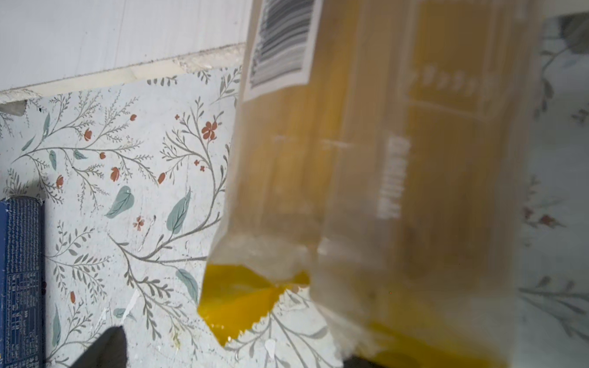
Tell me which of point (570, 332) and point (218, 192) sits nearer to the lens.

point (570, 332)

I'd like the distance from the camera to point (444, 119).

approx. 0.067m

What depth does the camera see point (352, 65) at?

approx. 0.071m

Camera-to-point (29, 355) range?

approx. 0.204m

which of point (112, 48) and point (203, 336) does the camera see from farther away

point (203, 336)

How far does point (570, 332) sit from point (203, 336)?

approx. 0.169m

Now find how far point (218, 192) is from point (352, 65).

approx. 0.138m

